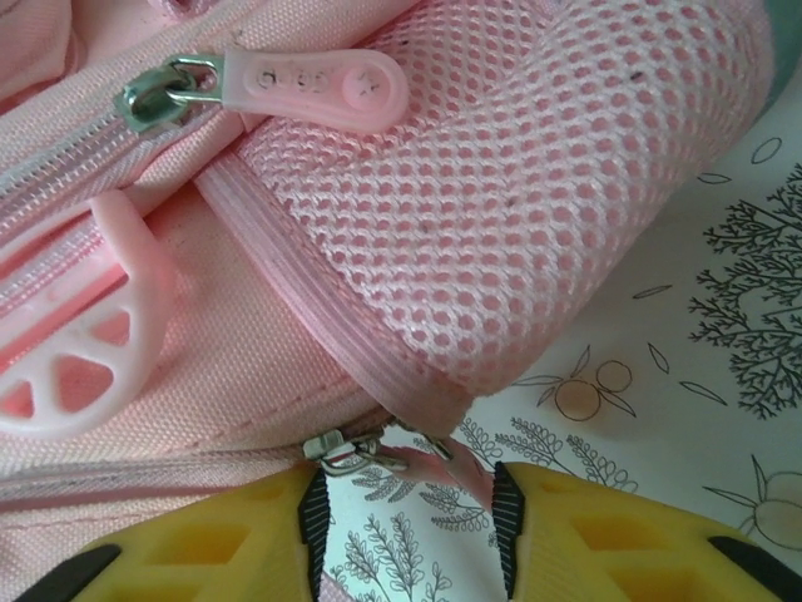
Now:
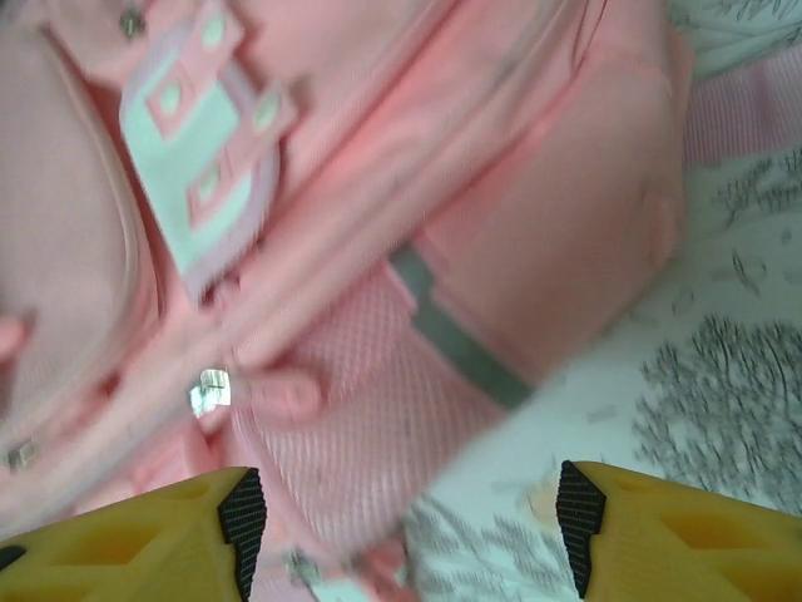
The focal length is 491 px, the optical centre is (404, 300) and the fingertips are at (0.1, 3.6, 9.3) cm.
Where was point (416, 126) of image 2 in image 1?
out of view
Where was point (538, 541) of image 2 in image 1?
[562, 444]
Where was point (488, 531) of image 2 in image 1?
[502, 433]
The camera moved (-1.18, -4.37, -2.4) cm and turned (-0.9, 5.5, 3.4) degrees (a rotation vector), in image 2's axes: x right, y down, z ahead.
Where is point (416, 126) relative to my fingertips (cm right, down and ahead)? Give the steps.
Same point in image 1: out of view, so can't triangulate
Depth by eye ≈ 14.5 cm
Right of the camera = (x - centre x) × depth / focal length = (416 - 404) × 14.5 / 491 = 0.4 cm
Down from the camera = (y - centre y) × depth / focal length = (126 - 300) × 14.5 / 491 = -5.1 cm
From the fingertips = (right, down, depth) - fingertips = (0.4, -5.1, 14.5) - (0.1, 3.6, 9.3) = (0.3, -8.7, 5.2) cm
Between the fingers? no
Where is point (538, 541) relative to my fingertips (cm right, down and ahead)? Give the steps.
Same point in image 1: (562, 444)
Lens distortion: small
With the camera's turn undone = (562, 444) rotated by (0.9, -5.5, -3.4) degrees = (519, 424)
Disparity in y = 424 - 541 = -117 px
Pixels from centre = 424 - 300 = 124 px
Depth = (focal length × move down - pixels from centre × move ahead) / disparity = (491 × (-4.37) - 124 × (-2.4)) / (-117) = (-2145.67 - (-297.6)) / (-117) = -1848.07 / (-117) = 15.8 cm
Right of the camera = (x - centre x) × depth / focal length = (538 - 404) × 15.8 / 491 = 4.3 cm
Down from the camera = (y - centre y) × depth / focal length = (541 - 300) × 15.8 / 491 = 7.8 cm
From the fingertips = (right, down, depth) - fingertips = (4.3, 7.8, 15.8) - (0.1, 3.6, 9.3) = (4.2, 4.2, 6.5) cm
Between the fingers? no
